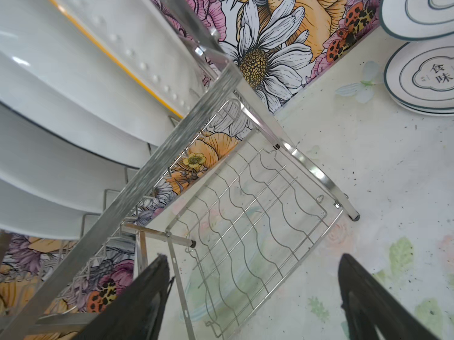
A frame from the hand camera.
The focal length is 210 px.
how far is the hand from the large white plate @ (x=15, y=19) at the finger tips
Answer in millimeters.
Right now, the large white plate @ (x=15, y=19) is 145 mm from the gripper tips.

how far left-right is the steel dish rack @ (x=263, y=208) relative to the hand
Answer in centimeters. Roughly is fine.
Measured left/right from the fingertips, the steel dish rack @ (x=263, y=208) sits 2 cm right.

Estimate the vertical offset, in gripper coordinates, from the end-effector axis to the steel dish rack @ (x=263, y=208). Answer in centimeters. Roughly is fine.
The up/down move of the end effector in its own frame that lines it up with the steel dish rack @ (x=263, y=208) is 22 cm down.

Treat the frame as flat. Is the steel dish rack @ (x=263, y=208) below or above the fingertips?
In the frame, the steel dish rack @ (x=263, y=208) is above the fingertips.

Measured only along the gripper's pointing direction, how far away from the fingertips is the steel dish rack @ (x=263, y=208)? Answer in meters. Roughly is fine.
Along the gripper's pointing direction, the steel dish rack @ (x=263, y=208) lies ahead of the fingertips by 0.28 m.

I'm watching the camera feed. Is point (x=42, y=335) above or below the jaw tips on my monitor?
Point (x=42, y=335) appears below the jaw tips in the photo.

